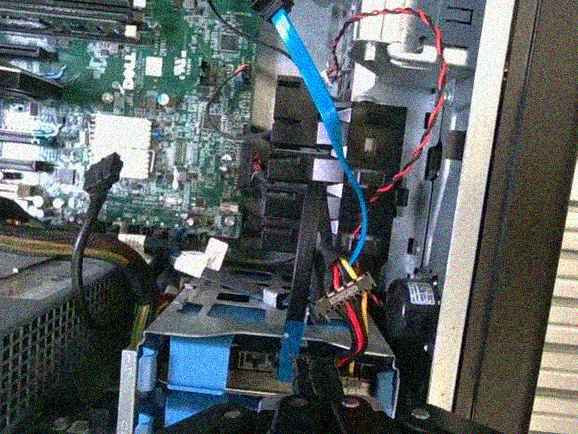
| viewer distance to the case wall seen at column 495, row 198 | 15.3 cm |
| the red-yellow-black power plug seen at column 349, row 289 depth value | 13.8 cm |
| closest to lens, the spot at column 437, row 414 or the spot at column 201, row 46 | the spot at column 437, row 414 |
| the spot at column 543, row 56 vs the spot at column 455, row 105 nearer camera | the spot at column 543, row 56 |
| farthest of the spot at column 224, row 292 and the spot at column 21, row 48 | the spot at column 21, row 48 |
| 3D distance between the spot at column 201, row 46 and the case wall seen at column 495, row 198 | 23.0 cm |
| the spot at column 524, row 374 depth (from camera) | 15.9 cm |
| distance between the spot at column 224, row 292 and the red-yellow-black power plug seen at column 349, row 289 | 12.1 cm |
